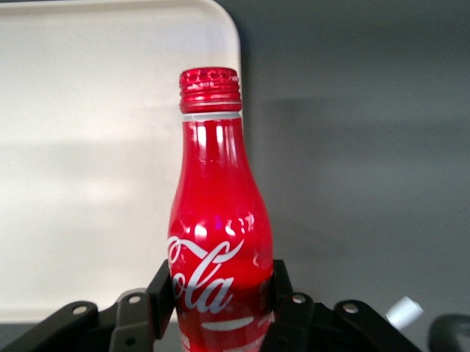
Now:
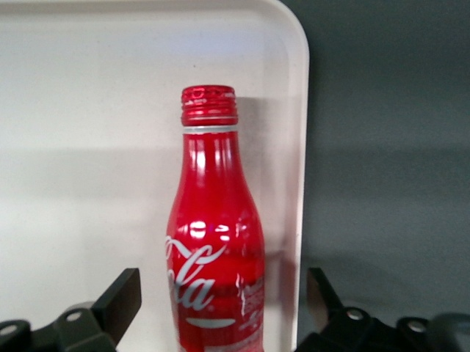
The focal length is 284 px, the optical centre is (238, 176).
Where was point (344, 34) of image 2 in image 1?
[266, 23]
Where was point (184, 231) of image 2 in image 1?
moved
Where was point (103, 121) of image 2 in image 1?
[88, 99]
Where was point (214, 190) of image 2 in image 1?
moved
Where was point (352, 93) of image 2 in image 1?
[275, 68]
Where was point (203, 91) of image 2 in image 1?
moved
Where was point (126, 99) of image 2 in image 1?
[104, 81]
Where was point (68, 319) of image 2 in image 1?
on the gripper
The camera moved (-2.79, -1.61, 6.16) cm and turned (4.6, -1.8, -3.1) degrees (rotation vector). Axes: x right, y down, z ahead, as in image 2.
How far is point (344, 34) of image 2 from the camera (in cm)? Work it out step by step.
Match in image 1: (266, 23)
Lens distortion: small
Corrected for the turn = (266, 23) rotated by (-4.6, 1.8, 3.1) degrees = (281, 53)
Disparity in x = 281 - 344 = -63 px
Pixels from centre = 281 - 238 = 43 px
Depth = (focal length · move right - pixels from centre · move ahead) / disparity = (284 · (-2.79) - 43 · 6.16) / (-63) = (-792.36 - 264.88) / (-63) = -1057.24 / (-63) = 16.8 cm
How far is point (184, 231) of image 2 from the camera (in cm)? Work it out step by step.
Match in image 1: it moved, so can't triangulate
Depth by eye ≈ 13.6 cm
